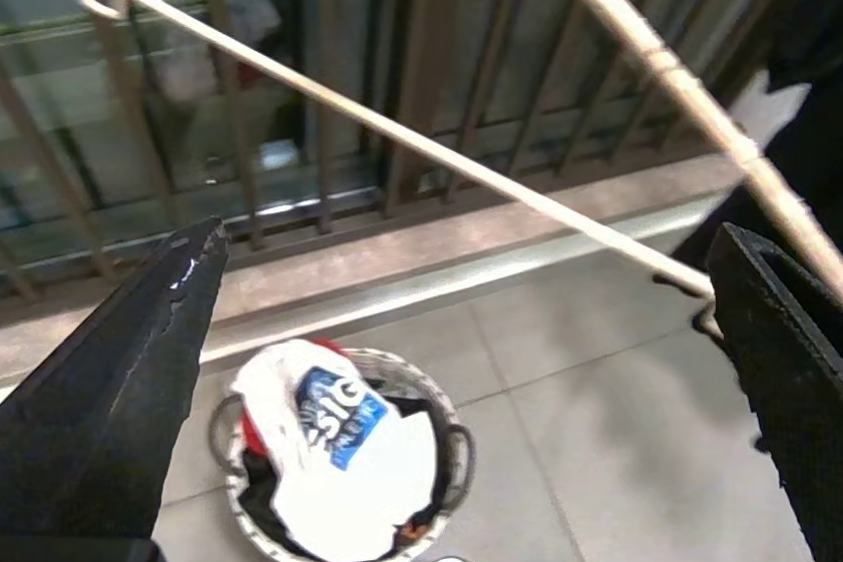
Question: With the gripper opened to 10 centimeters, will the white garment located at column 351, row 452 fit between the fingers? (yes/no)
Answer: No

